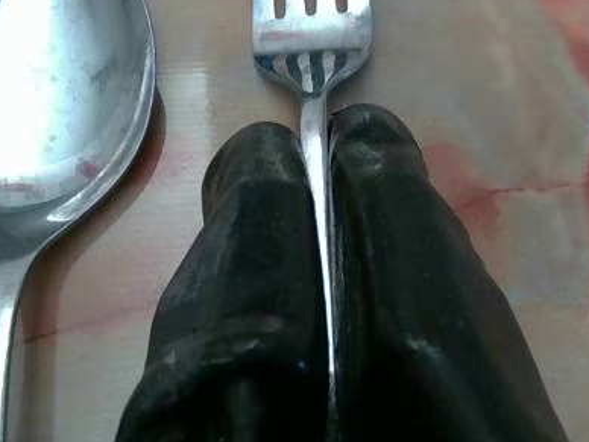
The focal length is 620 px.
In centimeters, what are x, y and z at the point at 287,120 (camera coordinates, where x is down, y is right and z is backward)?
(-1.9, -0.1, -11.4)

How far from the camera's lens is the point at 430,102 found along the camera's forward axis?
116mm

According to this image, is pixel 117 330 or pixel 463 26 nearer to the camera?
pixel 117 330

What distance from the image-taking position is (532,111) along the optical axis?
11.6 cm

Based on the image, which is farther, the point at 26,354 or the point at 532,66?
the point at 532,66

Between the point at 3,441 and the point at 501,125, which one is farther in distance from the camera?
the point at 501,125

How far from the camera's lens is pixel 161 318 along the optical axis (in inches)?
3.07

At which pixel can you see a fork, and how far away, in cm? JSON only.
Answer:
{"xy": [313, 32], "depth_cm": 11.9}

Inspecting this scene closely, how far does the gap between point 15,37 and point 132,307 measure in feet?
0.185

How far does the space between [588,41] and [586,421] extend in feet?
0.252

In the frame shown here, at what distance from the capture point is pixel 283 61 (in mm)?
116

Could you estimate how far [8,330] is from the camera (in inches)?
3.42

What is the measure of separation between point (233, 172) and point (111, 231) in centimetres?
2.1

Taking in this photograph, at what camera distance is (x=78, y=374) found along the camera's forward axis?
0.286ft

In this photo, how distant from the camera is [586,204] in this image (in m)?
0.106

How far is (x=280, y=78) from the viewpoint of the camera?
0.115 metres

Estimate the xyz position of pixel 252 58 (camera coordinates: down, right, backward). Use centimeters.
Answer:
(-3.1, -0.8, -11.7)
